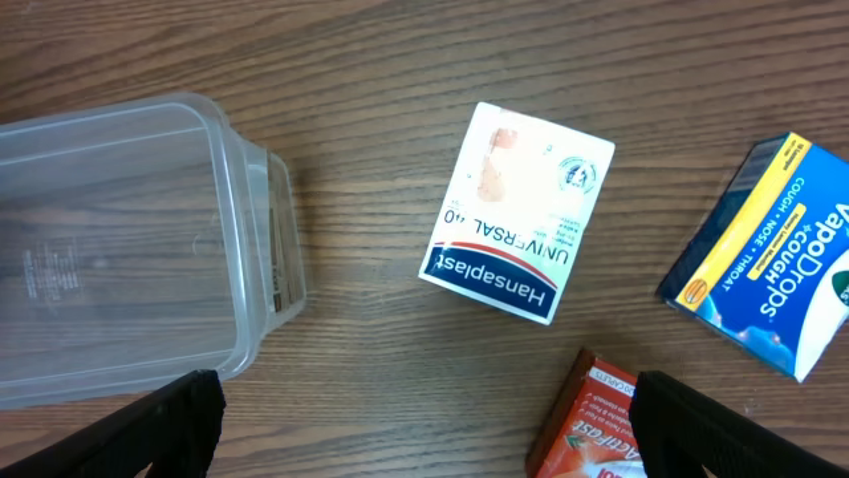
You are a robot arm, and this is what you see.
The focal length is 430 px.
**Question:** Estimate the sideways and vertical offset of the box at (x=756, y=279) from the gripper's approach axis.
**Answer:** Right: 18.3 cm, down: 4.7 cm

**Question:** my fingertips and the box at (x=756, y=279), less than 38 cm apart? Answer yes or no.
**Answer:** Yes

